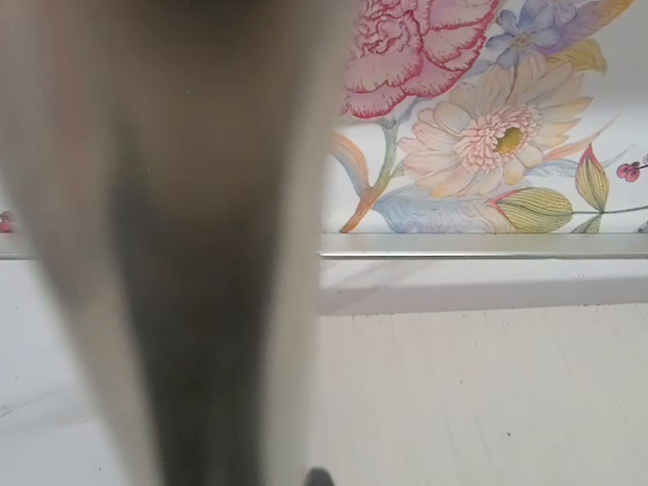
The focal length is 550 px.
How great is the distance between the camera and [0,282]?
40.7 cm

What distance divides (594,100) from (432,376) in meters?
0.228

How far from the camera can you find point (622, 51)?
405mm

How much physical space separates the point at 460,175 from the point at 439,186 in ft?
0.061

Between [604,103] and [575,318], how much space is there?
0.495ft

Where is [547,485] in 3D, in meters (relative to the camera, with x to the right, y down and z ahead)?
(0.122, 0.124, 0.340)

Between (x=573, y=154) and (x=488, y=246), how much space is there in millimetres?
95

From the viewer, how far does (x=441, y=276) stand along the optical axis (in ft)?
1.444

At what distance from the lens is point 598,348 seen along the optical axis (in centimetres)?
40.5

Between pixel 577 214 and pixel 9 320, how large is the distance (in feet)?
1.515

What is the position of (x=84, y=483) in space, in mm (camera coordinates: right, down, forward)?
(-140, 128, 321)

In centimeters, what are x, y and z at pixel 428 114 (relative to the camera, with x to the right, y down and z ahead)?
(7.7, -9.3, 42.4)

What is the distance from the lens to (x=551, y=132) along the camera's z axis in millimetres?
444

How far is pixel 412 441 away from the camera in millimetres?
351

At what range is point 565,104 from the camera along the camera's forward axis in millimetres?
429

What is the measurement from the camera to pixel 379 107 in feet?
1.367

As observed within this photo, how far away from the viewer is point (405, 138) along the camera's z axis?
43.7cm
